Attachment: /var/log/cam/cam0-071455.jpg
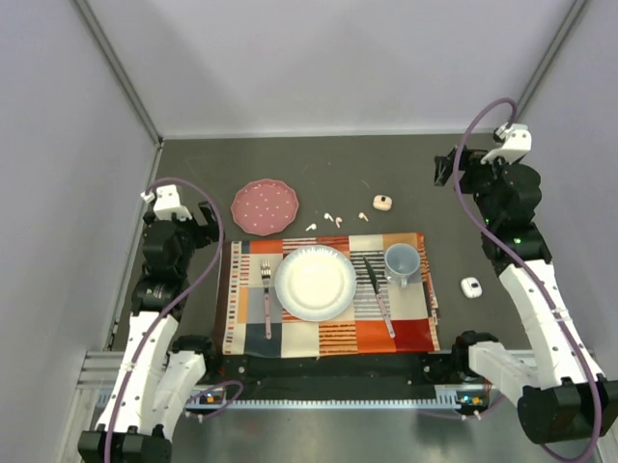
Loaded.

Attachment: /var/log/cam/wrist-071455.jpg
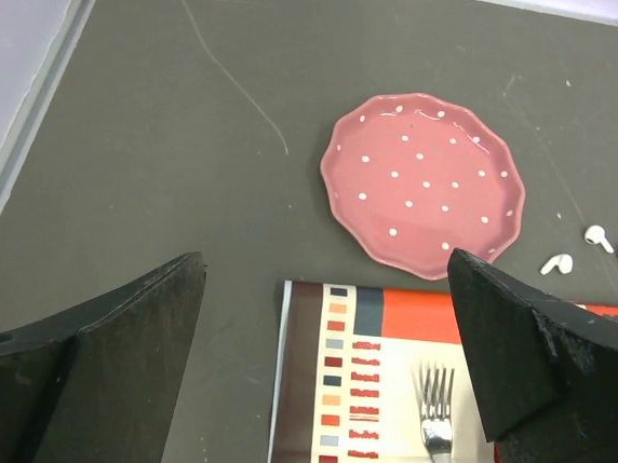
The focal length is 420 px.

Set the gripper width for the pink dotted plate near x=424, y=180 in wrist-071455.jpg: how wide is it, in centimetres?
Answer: 19 centimetres
